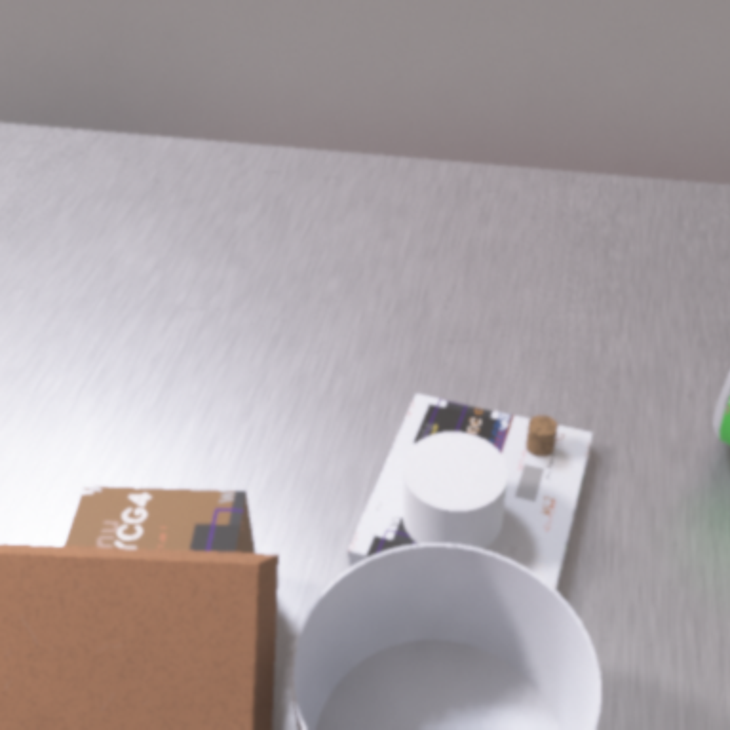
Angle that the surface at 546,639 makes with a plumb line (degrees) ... 2 degrees
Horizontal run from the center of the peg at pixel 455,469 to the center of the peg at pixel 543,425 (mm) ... 61mm
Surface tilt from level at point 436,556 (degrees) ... 89 degrees
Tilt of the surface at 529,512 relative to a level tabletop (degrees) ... 0 degrees
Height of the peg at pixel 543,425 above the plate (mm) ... 15mm
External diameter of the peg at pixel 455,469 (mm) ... 45mm
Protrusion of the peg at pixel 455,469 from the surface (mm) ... 31mm
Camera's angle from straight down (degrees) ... 47 degrees
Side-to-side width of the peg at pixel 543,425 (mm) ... 14mm
